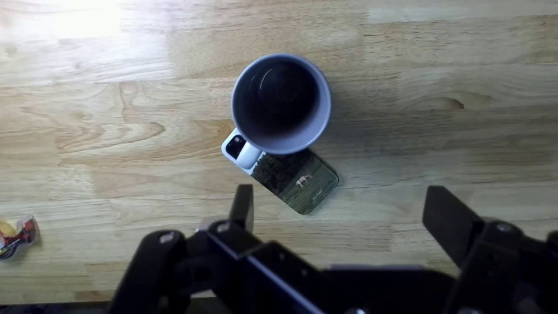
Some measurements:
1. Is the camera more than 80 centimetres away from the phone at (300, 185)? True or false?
False.
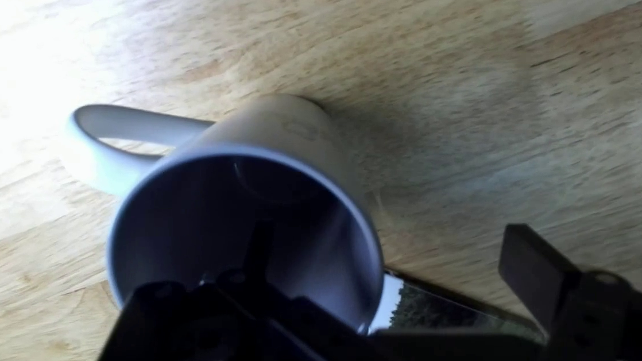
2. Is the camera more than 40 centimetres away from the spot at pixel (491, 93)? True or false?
False.
